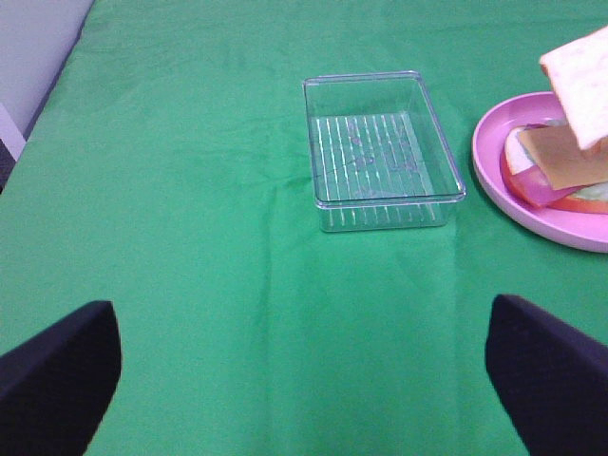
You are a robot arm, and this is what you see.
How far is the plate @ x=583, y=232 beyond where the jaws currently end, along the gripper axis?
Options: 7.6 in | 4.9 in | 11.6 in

11.6 in

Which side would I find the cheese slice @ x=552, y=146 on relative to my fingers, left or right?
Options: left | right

right

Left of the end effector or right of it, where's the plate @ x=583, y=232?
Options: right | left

right

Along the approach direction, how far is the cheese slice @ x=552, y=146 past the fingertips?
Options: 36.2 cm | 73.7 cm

36.2 cm

